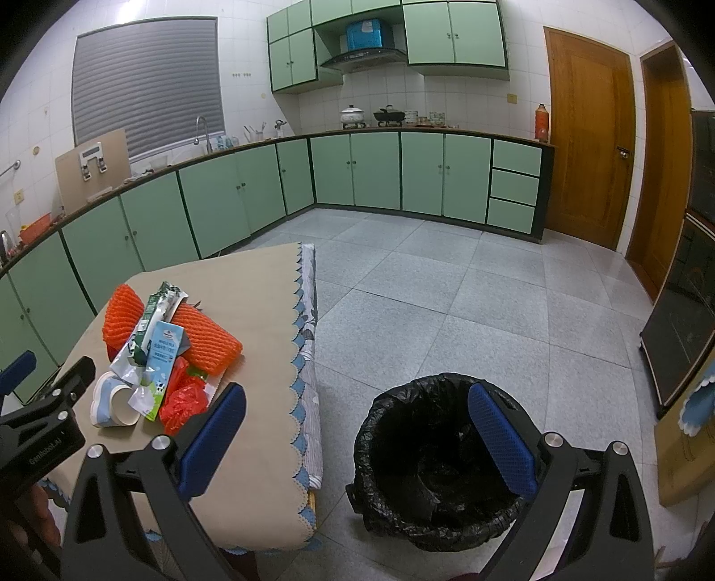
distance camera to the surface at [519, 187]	165 centimeters
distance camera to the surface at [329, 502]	59 centimeters
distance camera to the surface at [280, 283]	48 centimeters
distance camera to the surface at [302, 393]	30 centimeters
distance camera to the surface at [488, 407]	9 centimeters
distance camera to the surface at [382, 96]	222 centimeters
